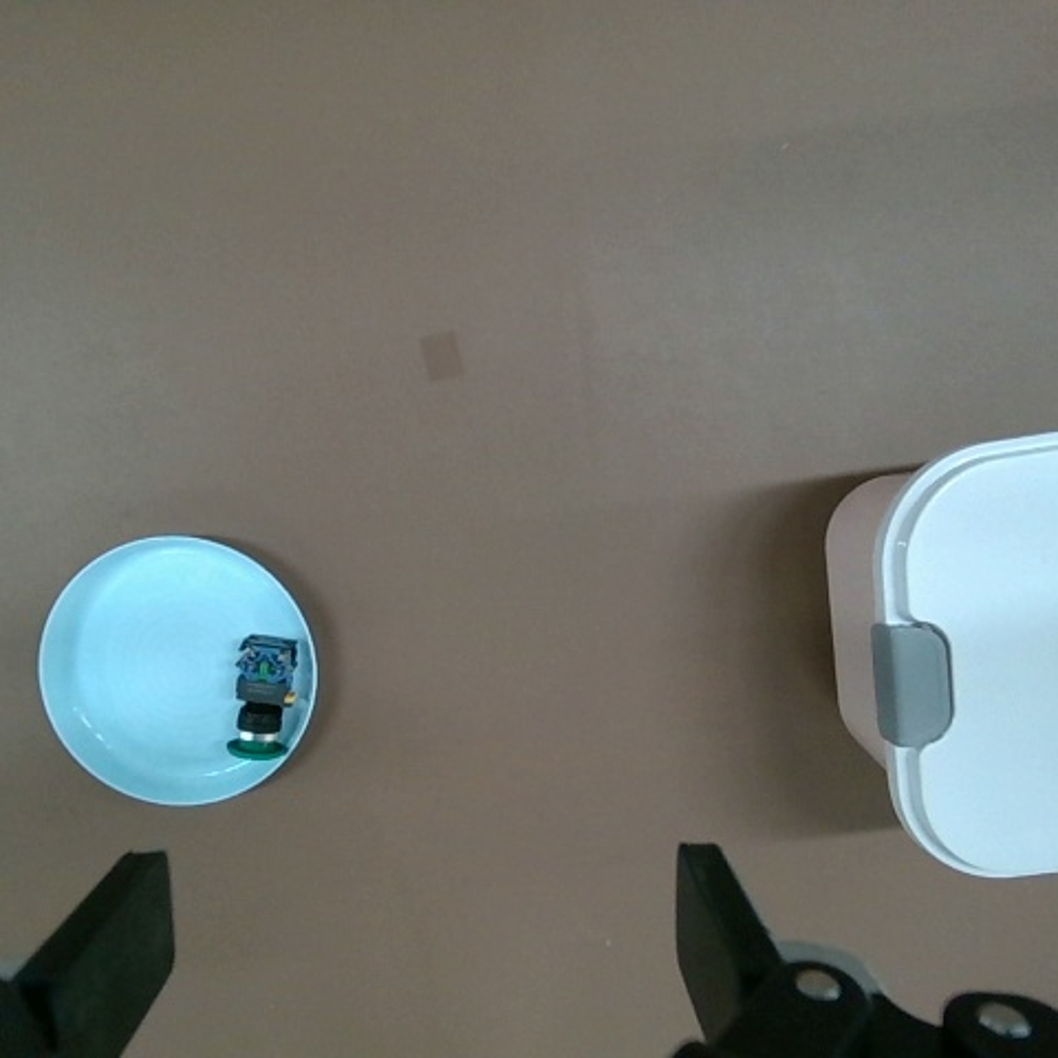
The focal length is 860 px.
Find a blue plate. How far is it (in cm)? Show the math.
Location: (150, 622)
Endpoints: (178, 536), (178, 803)
Apparent size = 803 − 536 = 267 px
Physical size ≈ 18.4 cm
Distance from the camera = focal length × physical size / apparent size = 860 × 18.4 / 267 = 59.3 cm
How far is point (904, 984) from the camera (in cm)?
62.9
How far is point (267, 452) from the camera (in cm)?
57.5
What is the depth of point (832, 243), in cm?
56.8
